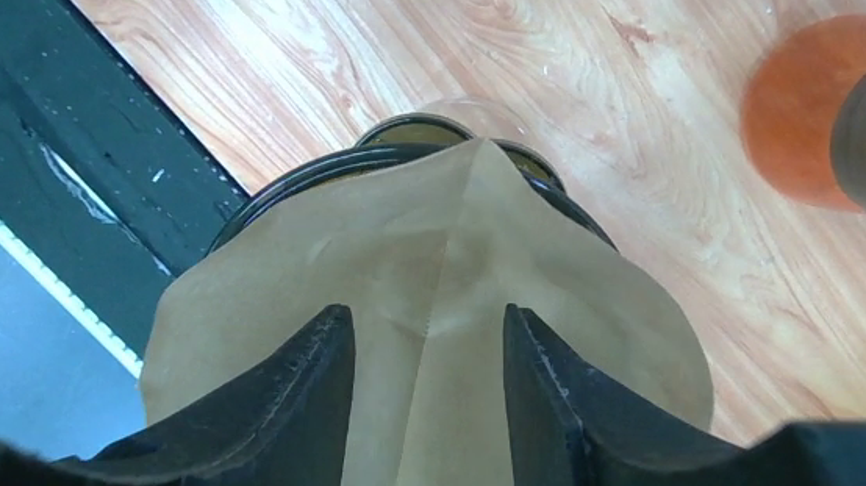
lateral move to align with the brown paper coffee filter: right by 9 millimetres
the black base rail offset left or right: left by 217 millimetres
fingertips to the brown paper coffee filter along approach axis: 11 millimetres
